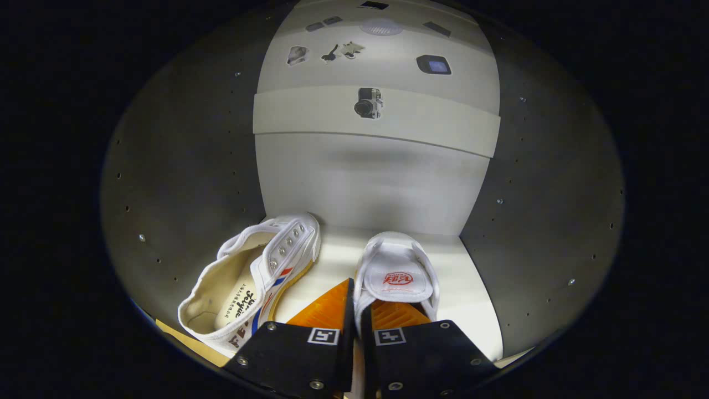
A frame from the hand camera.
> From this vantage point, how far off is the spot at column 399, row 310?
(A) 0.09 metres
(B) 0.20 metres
A
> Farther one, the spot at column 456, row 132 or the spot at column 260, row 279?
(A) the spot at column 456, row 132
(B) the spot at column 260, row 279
A
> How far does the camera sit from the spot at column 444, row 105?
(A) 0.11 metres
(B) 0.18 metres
B
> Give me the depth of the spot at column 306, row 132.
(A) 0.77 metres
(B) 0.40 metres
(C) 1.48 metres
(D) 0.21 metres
D
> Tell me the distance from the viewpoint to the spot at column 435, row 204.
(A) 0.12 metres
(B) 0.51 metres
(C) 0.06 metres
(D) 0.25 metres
D
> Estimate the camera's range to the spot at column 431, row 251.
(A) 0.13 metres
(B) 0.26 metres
B
